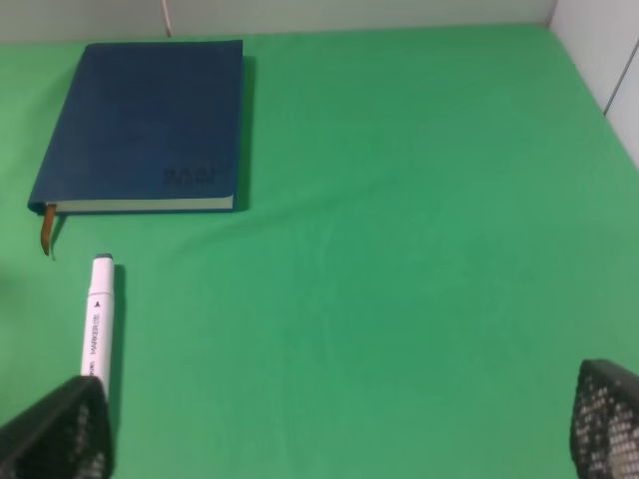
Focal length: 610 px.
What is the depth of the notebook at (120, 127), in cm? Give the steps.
Actual size ≈ 15.6 cm
Opposite edges: (54, 129), (239, 125)
Size in pixels = √((239 - 54)² + (129 - 125)²) = 185 px
Depth = focal length × actual size / size in pixels = 610 × 15.6 / 185 = 51.4 cm
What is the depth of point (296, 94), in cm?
58.7
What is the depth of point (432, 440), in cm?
36.8
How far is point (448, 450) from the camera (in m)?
0.364
